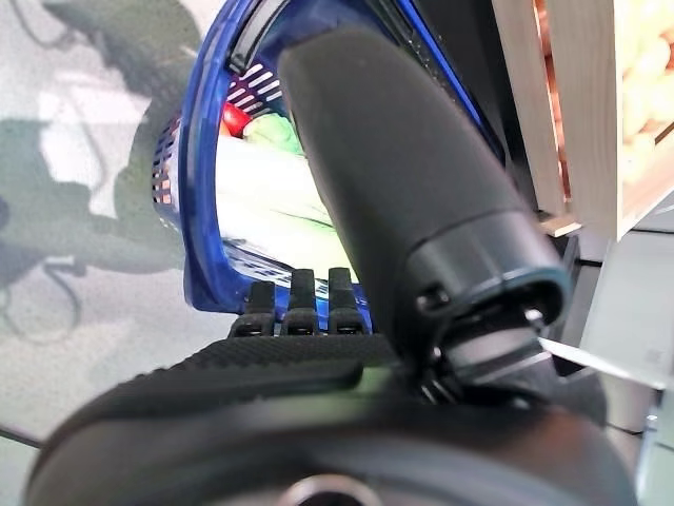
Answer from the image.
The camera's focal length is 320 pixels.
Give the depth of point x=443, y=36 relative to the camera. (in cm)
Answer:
35.7
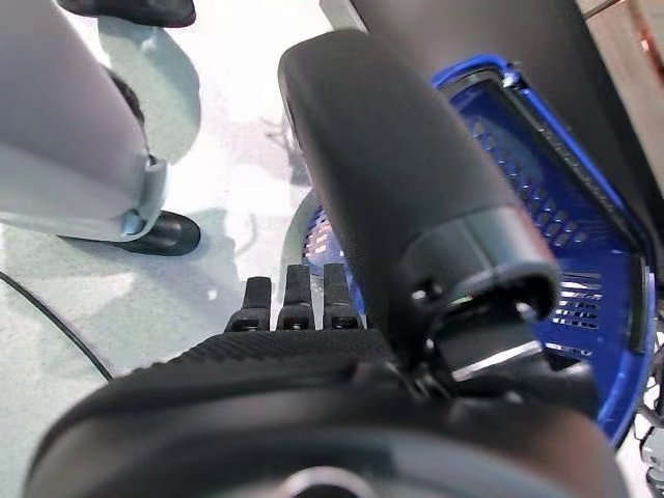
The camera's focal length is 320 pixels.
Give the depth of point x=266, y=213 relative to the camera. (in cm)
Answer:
55.0
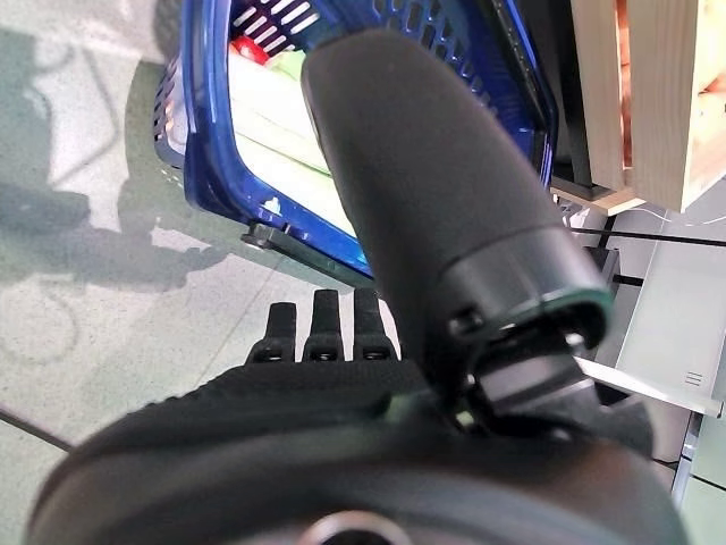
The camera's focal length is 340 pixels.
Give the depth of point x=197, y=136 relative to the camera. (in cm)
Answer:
17.3
